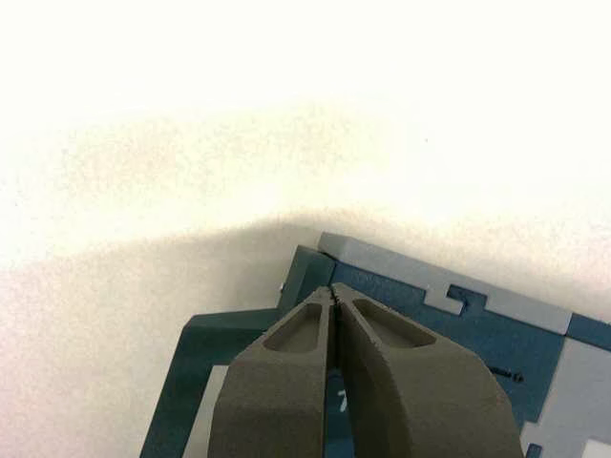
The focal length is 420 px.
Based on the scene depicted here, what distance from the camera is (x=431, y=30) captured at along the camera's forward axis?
0.803 feet

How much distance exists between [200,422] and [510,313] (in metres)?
0.127

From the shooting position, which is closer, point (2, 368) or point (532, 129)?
point (2, 368)

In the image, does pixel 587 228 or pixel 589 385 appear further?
pixel 587 228

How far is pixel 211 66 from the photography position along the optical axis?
23.3 cm

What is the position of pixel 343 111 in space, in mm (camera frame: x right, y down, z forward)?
(22, -69, 241)

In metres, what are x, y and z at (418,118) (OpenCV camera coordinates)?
(0.067, -0.065, 0.245)

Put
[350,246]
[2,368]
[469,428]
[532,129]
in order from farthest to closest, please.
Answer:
1. [532,129]
2. [2,368]
3. [350,246]
4. [469,428]

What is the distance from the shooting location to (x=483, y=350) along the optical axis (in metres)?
0.162

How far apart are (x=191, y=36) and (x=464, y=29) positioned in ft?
0.525

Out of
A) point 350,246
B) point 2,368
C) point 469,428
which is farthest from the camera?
point 2,368

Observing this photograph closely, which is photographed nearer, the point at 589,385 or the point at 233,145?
the point at 589,385

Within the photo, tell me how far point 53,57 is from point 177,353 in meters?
0.183

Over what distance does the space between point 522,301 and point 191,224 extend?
0.557ft

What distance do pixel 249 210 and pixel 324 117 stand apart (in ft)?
0.225

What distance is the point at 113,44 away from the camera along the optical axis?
0.228 m

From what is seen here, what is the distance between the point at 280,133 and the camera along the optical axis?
0.238 metres

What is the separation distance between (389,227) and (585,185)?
12.8cm

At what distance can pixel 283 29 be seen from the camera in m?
0.237

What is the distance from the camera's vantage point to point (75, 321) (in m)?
0.229

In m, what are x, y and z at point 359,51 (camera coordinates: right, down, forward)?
(0.031, -0.104, 0.241)

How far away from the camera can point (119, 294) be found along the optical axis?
231 mm

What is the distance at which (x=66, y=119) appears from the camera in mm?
227
